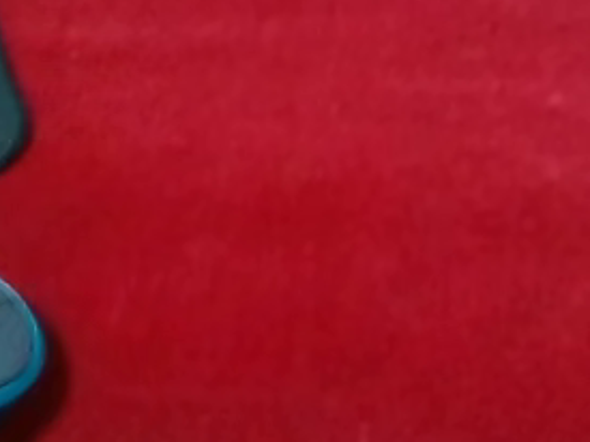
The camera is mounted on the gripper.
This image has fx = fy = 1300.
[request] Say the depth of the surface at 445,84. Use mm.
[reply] I'd say 480 millimetres.
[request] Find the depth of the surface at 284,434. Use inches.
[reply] Depth: 16.3 inches.
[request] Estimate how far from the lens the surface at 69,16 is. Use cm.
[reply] The surface at 69,16 sits about 52.2 centimetres away.
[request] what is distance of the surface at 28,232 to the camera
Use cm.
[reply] The surface at 28,232 sits about 46.6 centimetres away.
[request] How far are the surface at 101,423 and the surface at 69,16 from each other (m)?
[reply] About 0.179 metres, straight-line.
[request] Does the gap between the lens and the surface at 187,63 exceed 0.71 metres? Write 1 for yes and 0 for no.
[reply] 0
